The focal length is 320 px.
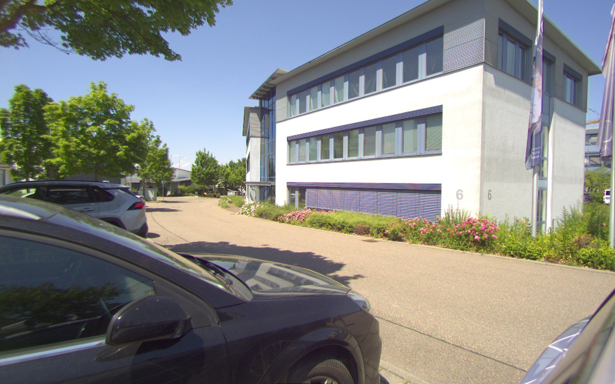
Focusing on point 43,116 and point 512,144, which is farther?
point 43,116

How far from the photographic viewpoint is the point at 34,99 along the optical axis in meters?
22.3

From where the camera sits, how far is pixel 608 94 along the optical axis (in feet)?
23.6

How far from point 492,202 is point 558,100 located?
8416 mm

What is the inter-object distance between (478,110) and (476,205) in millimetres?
3494

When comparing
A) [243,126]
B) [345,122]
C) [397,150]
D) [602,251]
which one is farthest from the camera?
[243,126]

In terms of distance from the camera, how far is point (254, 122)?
3204 cm

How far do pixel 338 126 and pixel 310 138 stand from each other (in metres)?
3.12

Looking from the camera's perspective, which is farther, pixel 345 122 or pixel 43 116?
pixel 43 116

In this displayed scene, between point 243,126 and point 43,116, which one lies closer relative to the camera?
point 43,116

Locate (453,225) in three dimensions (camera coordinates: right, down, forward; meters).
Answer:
(4.51, 1.08, 9.59)

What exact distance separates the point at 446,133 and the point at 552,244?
6472 mm

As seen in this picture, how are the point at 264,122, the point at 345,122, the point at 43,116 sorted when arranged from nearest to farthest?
1. the point at 345,122
2. the point at 43,116
3. the point at 264,122

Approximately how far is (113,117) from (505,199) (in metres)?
24.1

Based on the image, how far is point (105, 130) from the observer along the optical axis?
70.7 feet

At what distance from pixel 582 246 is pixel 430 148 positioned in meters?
7.28

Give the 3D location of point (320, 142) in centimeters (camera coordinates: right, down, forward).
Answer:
(109, -282, 2038)

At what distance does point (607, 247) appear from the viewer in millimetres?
6855

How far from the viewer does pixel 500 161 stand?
12850 millimetres

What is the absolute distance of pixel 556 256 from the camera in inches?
289

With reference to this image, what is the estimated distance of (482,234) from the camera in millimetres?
8572

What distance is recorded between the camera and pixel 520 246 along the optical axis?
787 centimetres

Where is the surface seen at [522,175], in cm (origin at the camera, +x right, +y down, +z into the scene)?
(973, -55, 1411)
